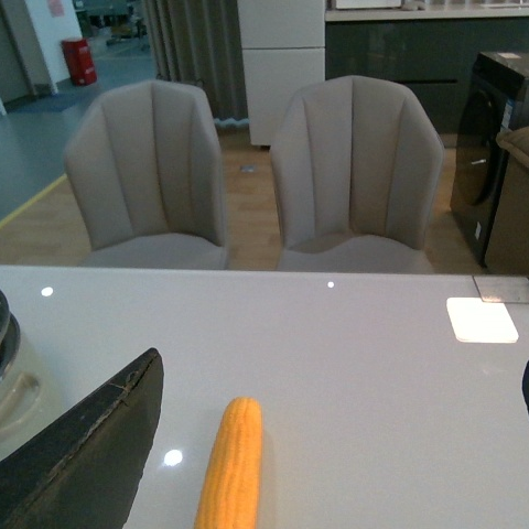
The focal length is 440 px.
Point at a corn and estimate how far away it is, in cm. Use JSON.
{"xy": [231, 468], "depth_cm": 38.3}
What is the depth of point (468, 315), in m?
0.652
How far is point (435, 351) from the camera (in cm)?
59.3
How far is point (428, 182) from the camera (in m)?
1.146
